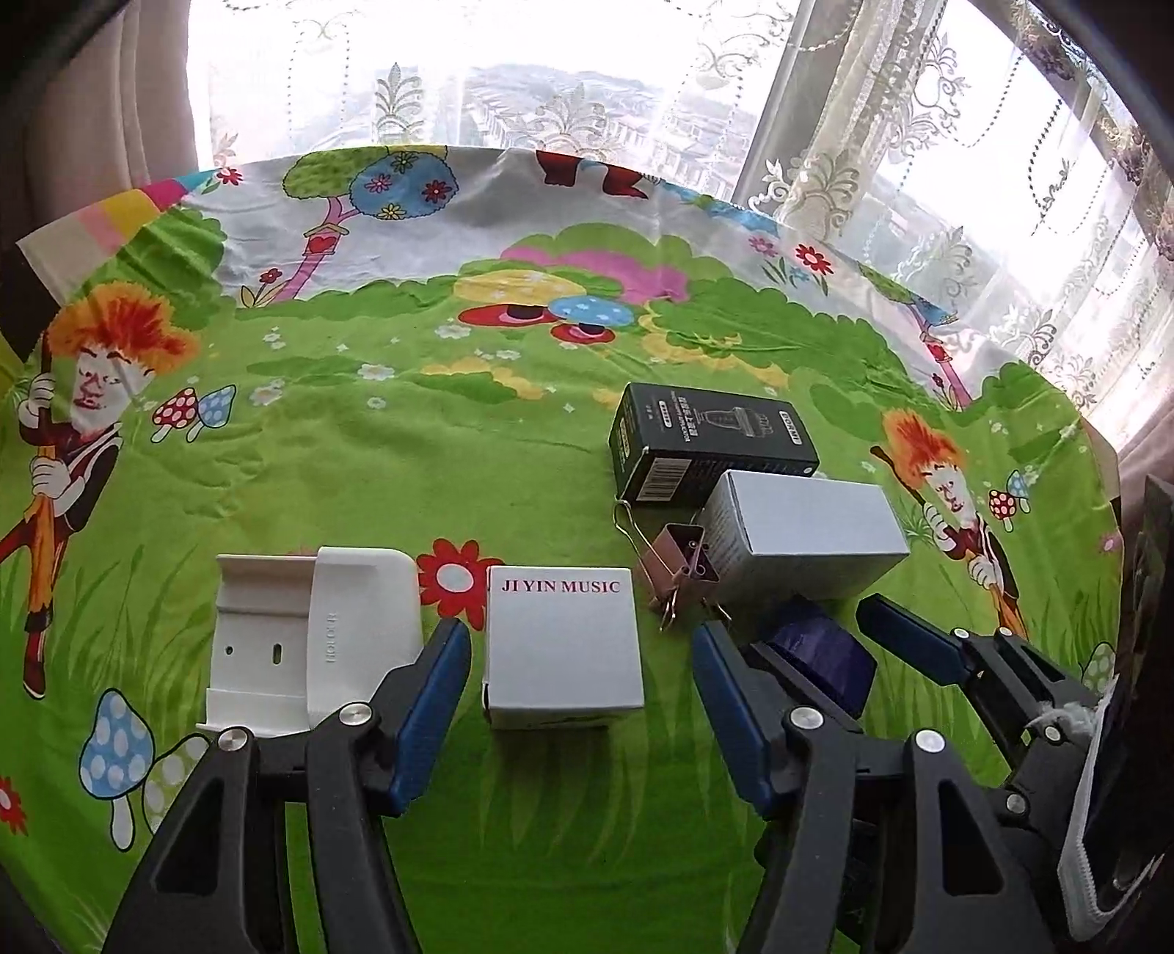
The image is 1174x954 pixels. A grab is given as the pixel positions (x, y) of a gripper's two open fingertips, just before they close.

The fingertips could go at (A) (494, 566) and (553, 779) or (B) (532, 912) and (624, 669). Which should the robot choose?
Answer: A

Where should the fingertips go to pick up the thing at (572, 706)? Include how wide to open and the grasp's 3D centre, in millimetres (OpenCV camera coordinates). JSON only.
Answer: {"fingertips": [[450, 602], [661, 713]], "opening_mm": 77, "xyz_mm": [-8, 49, 138]}

